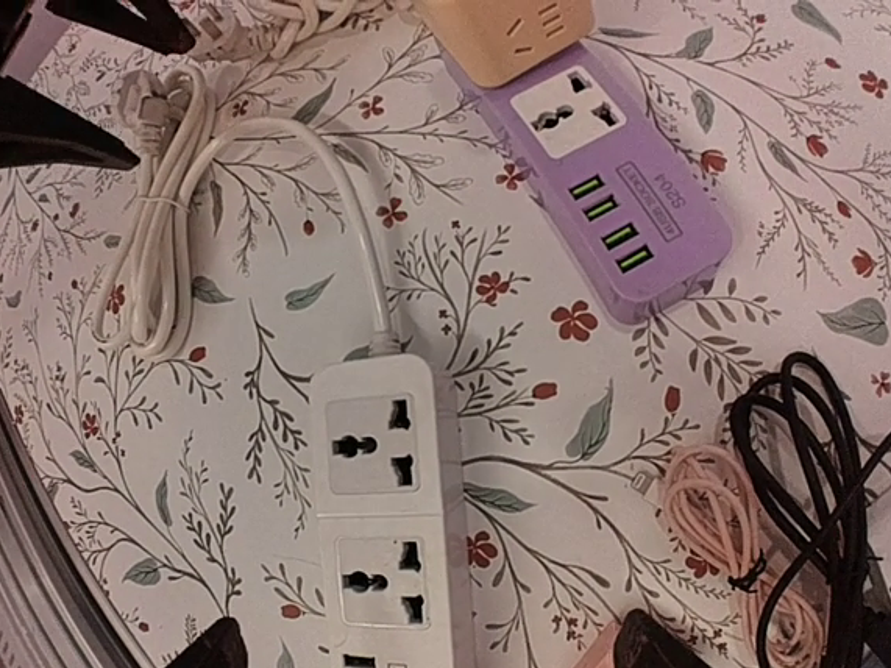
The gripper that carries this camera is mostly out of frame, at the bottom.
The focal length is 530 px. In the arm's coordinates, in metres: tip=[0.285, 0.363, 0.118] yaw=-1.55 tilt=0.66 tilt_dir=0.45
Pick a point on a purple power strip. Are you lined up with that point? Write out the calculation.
Purple power strip: pixel (637, 222)
Going straight down, the gripper lands at: (515, 549)
Gap right in the picture ≈ 0.053 m
Gap up in the picture ≈ 0.112 m
Picture right, in the arm's axes = (cos(yaw), sin(yaw)) = (cos(-1.55), sin(-1.55)) = (0.021, -1.000)
Picture up, in the arm's axes = (-sin(yaw), cos(yaw)) = (1.000, 0.021)
Move = gap right · picture right + gap up · picture up = 0.053 · (0.021, -1.000) + 0.112 · (1.000, 0.021) = (0.113, -0.051) m
Target = tip + move = (0.285, 0.363) + (0.113, -0.051) = (0.398, 0.312) m
Distance to move = √(0.113² + (-0.051)²) = 0.124 m
Lined up (within 0.02 m)? 0.124 ≥ 0.02, so no
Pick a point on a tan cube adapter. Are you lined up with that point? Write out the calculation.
Tan cube adapter: pixel (500, 39)
Going straight down, the gripper lands at: (515, 549)
Gap right in the picture ≈ 0.017 m (measured parallel to the ground, though from here the point appears left of the landing spot)
Gap up in the picture ≈ 0.176 m
Picture right, in the arm's axes = (cos(yaw), sin(yaw)) = (cos(-1.55), sin(-1.55)) = (0.021, -1.000)
Picture up, in the arm's axes = (-sin(yaw), cos(yaw)) = (1.000, 0.021)
Move = gap right · picture right + gap up · picture up = 0.017 · (0.021, -1.000) + 0.176 · (1.000, 0.021) = (0.176, -0.013) m
Target = tip + move = (0.285, 0.363) + (0.176, -0.013) = (0.461, 0.350) m
Distance to move = √(0.176² + (-0.013)²) = 0.176 m
Lined up (within 0.02 m)? 0.176 ≥ 0.02, so no
